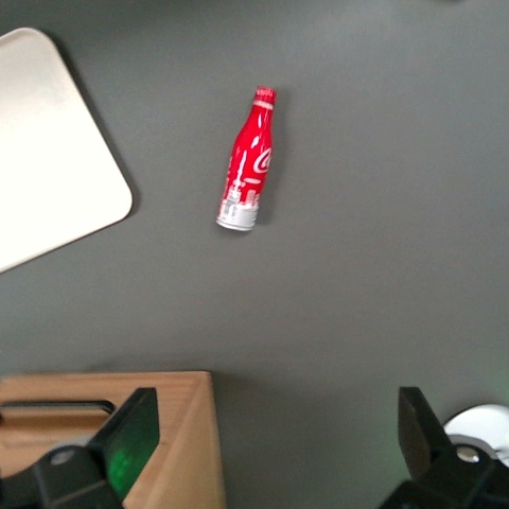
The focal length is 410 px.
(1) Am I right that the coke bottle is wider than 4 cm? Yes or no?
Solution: yes
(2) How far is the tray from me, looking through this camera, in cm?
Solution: approx. 56.0 cm
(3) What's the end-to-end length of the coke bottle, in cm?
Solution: approx. 18.8 cm
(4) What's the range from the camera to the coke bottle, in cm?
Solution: approx. 52.1 cm
